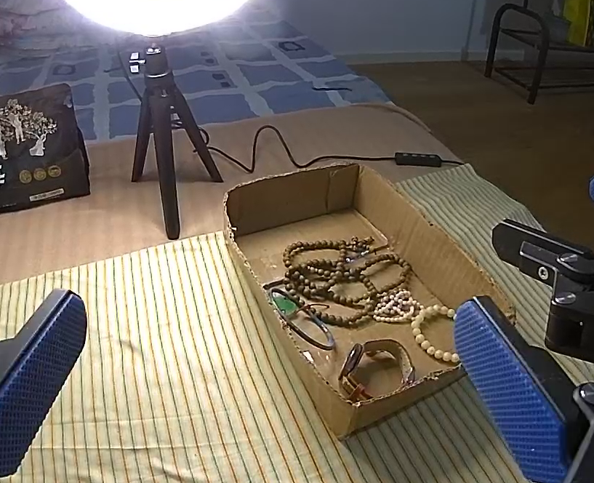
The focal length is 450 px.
Please give distance of the point at x=476, y=119 from the point at x=91, y=119. (in millimeters) Leave out the unit.
1343
Distance of the point at x=210, y=249 from the lens? (in millimeters) Leave out the unit.
464
which is deeper the point at x=133, y=348 or the point at x=91, y=119
point at x=91, y=119
